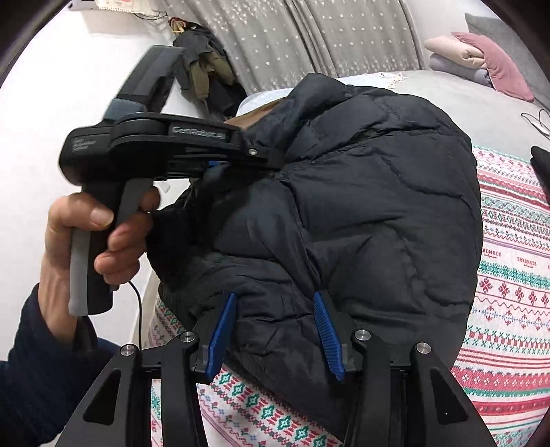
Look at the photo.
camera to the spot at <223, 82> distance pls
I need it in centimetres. Roughly 165.7 centimetres.
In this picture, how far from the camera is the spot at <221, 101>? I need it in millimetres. Looks like 1779 millimetres.
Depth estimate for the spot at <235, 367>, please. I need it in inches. About 6.7 inches.
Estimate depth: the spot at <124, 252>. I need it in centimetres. Maybe 14.3 centimetres.
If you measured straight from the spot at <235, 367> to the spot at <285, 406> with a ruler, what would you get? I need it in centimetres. It's about 6.0 centimetres.
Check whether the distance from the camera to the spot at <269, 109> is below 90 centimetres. Yes.
